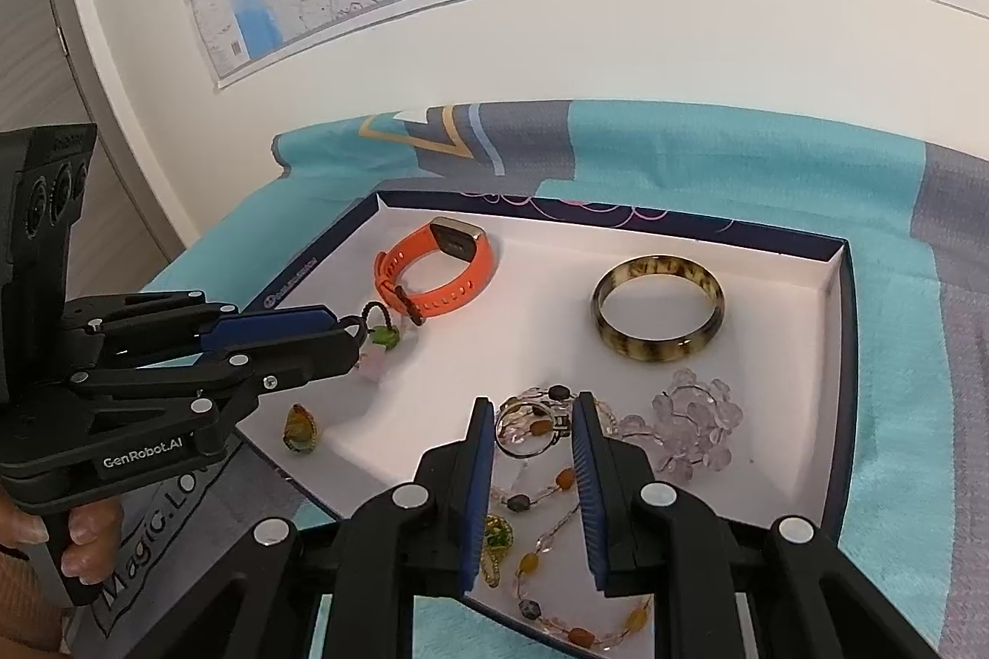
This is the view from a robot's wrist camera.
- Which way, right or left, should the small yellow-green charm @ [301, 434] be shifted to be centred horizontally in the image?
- Right
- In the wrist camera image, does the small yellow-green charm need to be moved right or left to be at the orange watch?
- Right
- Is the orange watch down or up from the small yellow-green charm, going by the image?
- Up
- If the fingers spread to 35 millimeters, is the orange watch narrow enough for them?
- No
